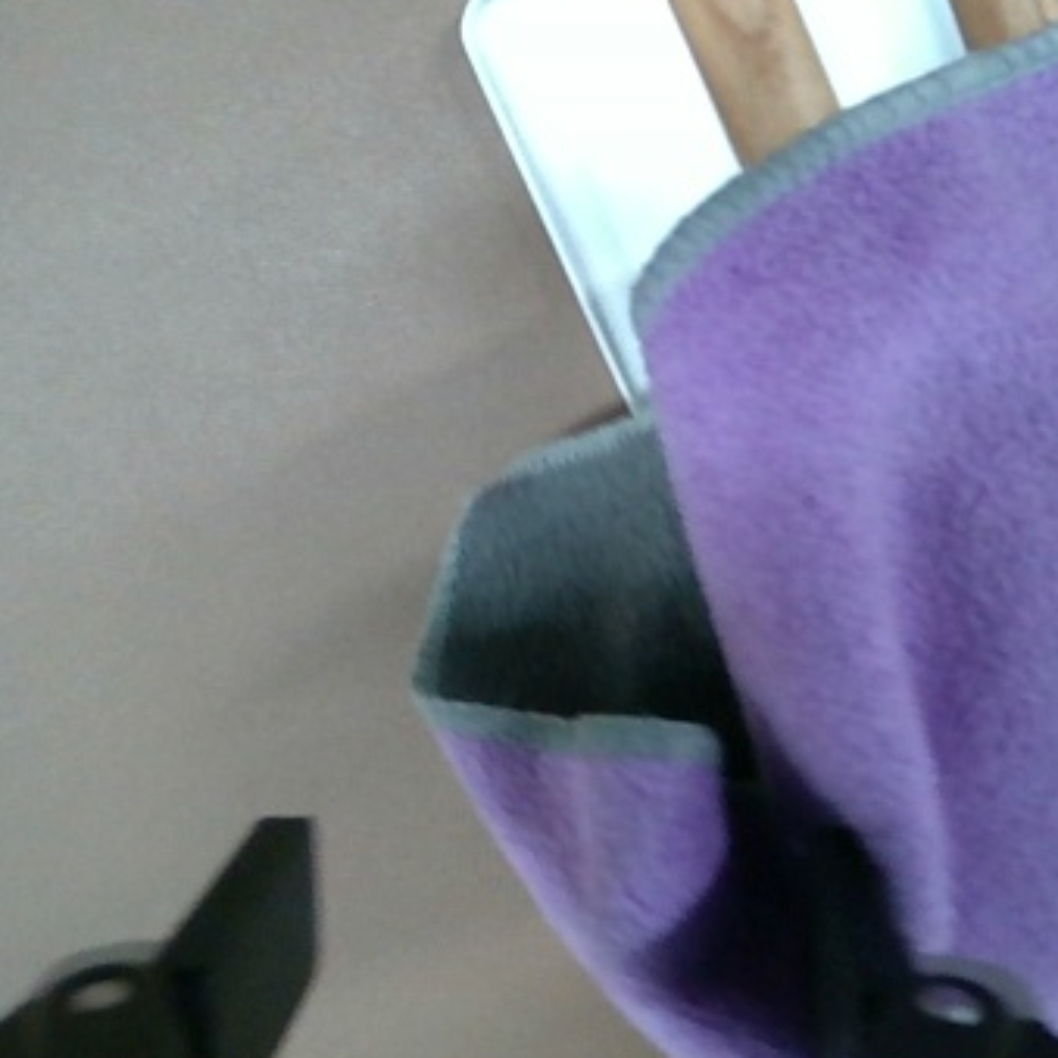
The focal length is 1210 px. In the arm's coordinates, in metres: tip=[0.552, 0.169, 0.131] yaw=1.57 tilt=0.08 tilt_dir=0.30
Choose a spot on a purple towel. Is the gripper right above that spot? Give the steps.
Purple towel: at (997, 560)
Spot straight below the gripper: (583, 631)
Offset right in the picture ~ 0.054 m
Offset up in the picture ~ 0.052 m
Picture right, in the arm's axes = (cos(yaw), sin(yaw)) = (cos(1.57), sin(1.57)) = (0.001, 1.000)
Picture up, in the arm's axes = (-sin(yaw), cos(yaw)) = (-1.000, 0.001)
Move = offset right * picture right + offset up * picture up = 0.054 * (0.001, 1.000) + 0.052 * (-1.000, 0.001) = (-0.052, 0.054) m
Goal = tip + move = (0.552, 0.169) + (-0.052, 0.054) = (0.500, 0.223) m
Distance to move = sqrt((-0.052)**2 + 0.054**2) = 0.075 m
Lined up (within 0.02 m)? 0.075 >= 0.02, so no
